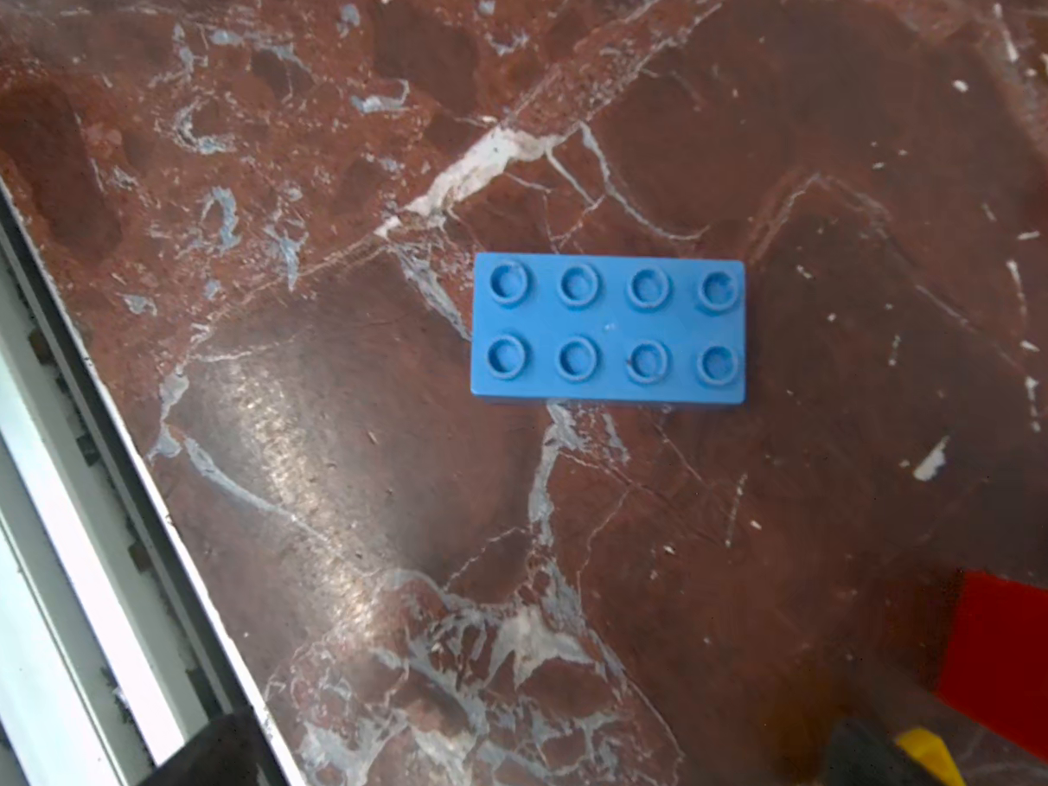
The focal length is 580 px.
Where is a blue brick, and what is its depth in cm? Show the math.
Pixel: (614, 329)
Edge pixels: (473, 324), (744, 333)
Apparent size = √((744 − 473)² + (333 − 324)²) = 271 px
Real size ≈ 6.3 cm
Depth = focal length × real size / apparent size = 580 × 6.3 / 271 = 13.5 cm
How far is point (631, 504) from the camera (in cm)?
15.3
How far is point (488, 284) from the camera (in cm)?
13.3
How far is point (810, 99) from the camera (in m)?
0.16
